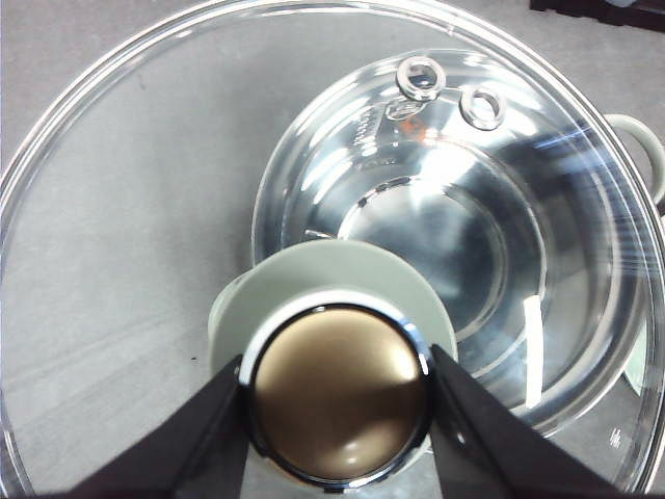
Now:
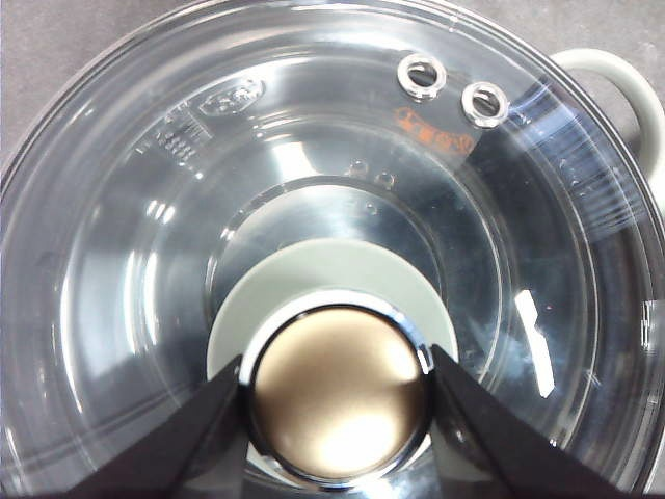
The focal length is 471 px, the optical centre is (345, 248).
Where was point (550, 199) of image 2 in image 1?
[597, 197]
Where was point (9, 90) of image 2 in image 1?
[224, 90]
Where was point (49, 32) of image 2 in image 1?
[260, 60]
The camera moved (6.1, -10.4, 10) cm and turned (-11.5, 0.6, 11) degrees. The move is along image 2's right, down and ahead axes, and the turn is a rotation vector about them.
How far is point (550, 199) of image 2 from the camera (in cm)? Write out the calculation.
In image 1: (597, 197)
Lens distortion: small
Corrected for the turn = (597, 197) rotated by (11.5, -0.6, -11) degrees = (580, 49)
Shift in y = 49 - 199 = -150 px
Pixels from centre = 49 - 248 = -199 px
Depth = (focal length × move down - pixels from centre × move ahead) / shift = (471 × (-10.4) - (-199) × 10) / (-150) = (-4898.4 - (-1990)) / (-150) = -2908.4 / (-150) = 19.4 cm
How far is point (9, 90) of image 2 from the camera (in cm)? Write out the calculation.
In image 1: (224, 90)
Lens distortion: small
Corrected for the turn = (224, 90) rotated by (11.5, -0.6, -11) degrees = (168, 6)
Shift in x = 168 - 9 = 159 px
Pixels from centre = 168 - 345 = -177 px
Depth = (focal length × move right - pixels from centre × move ahead) / shift = (471 × 6.1 - (-177) × 10) / 159 = (2873.1 - (-1770)) / 159 = 4643.1 / 159 = 29.2 cm
